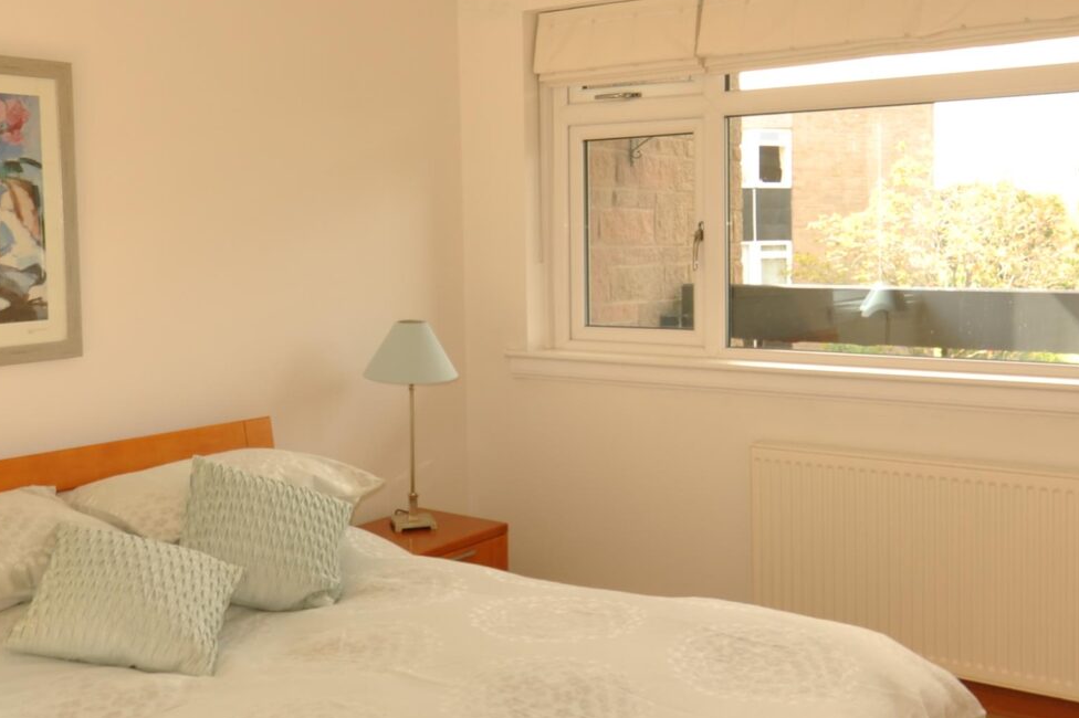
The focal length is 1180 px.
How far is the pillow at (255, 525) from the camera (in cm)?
282.3
